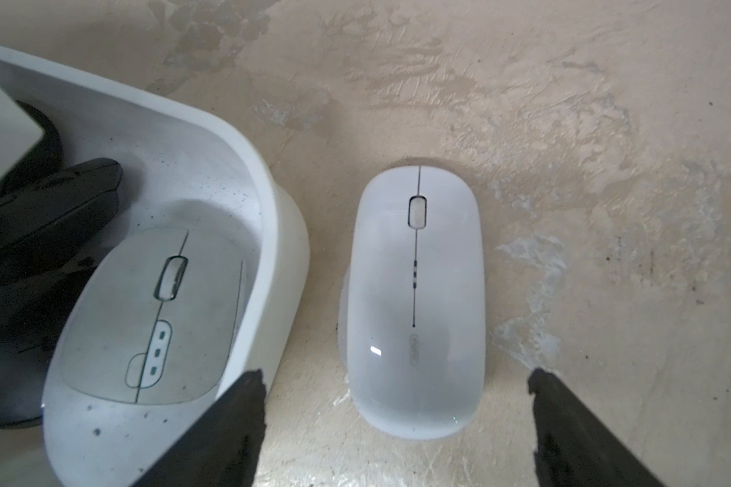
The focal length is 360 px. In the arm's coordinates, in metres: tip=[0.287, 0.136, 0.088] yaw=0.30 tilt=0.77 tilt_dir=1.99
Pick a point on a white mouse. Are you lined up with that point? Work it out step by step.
White mouse: at (418, 297)
Where the gripper would land if it went straight down: (412, 369)
Error right in the image ≈ 0.003 m
Error up in the image ≈ 0.025 m
Image right, in the arm's axes = (cos(yaw), sin(yaw)) = (cos(0.30), sin(0.30)) = (0.955, 0.296)
Image up, in the arm's axes = (-sin(yaw), cos(yaw)) = (-0.296, 0.955)
Move = error right * image right + error up * image up = 0.003 * (0.955, 0.296) + 0.025 * (-0.296, 0.955) = (-0.005, 0.025) m
Goal = tip + move = (0.287, 0.136) + (-0.005, 0.025) = (0.282, 0.161) m
Distance to move = sqrt((-0.005)^2 + 0.025^2) = 0.025 m
Lined up (within 0.02 m)? 0.025 >= 0.02, so no
